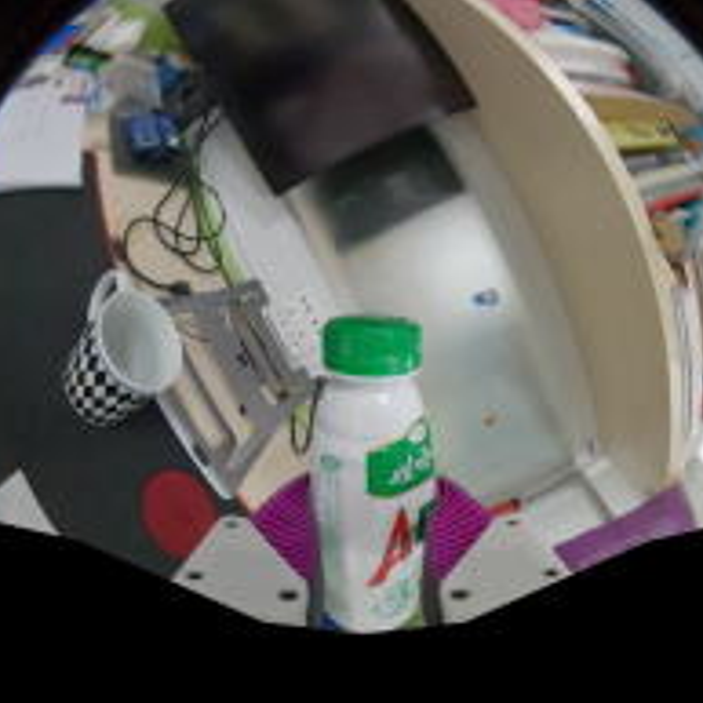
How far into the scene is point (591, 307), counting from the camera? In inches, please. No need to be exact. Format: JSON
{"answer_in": 13}

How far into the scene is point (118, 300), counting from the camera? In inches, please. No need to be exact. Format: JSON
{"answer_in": 7}

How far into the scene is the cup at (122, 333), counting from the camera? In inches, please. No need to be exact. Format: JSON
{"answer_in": 9}

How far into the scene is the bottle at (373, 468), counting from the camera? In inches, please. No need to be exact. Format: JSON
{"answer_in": 4}

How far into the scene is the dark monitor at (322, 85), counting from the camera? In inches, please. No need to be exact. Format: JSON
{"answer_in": 13}

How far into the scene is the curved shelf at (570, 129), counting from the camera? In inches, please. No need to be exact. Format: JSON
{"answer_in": 7}

